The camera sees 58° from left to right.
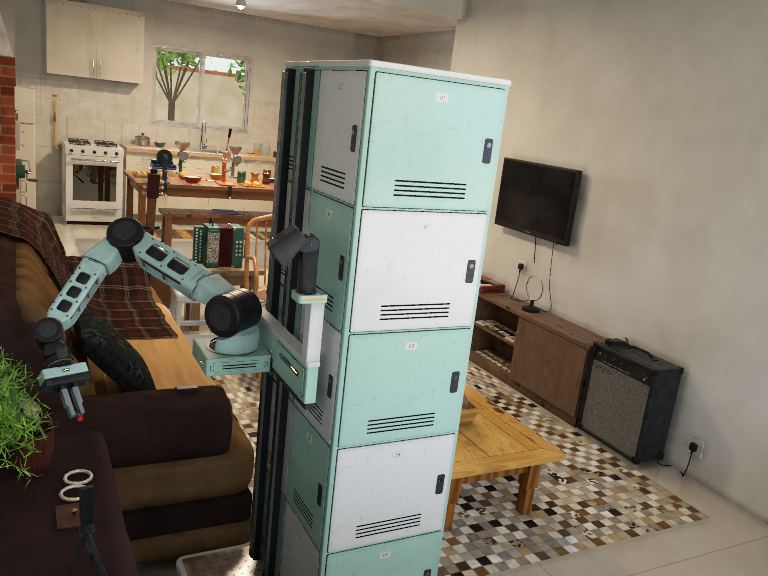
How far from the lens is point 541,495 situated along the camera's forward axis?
10.476ft

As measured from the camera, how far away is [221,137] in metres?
8.912

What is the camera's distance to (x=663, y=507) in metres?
3.210

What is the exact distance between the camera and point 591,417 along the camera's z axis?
386.2cm

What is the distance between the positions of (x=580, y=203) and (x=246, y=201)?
211.42 inches

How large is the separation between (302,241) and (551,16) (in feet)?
11.431

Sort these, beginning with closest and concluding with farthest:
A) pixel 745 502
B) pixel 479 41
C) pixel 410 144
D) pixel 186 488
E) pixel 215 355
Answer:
pixel 410 144
pixel 215 355
pixel 186 488
pixel 745 502
pixel 479 41

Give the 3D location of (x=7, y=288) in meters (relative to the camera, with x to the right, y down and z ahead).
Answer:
(-1.217, 0.002, 2.255)

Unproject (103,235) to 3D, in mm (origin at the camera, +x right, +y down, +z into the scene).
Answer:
(-3021, -565, 7516)

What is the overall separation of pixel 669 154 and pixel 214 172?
193.34 inches

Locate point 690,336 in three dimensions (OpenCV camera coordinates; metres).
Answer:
(1.547, 0.245, 3.523)

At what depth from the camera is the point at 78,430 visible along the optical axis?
7.070 feet

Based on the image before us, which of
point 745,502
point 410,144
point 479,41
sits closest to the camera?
point 410,144

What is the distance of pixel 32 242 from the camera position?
3.032 metres

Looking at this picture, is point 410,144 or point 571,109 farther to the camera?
point 571,109

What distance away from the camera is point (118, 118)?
830.9cm

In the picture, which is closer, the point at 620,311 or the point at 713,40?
the point at 713,40

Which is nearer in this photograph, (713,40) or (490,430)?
(490,430)

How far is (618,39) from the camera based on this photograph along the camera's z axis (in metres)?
3.915

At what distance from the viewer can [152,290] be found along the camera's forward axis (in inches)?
163.69

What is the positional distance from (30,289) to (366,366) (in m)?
1.367

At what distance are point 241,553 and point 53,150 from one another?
7136mm

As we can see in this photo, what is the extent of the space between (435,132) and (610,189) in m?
2.657
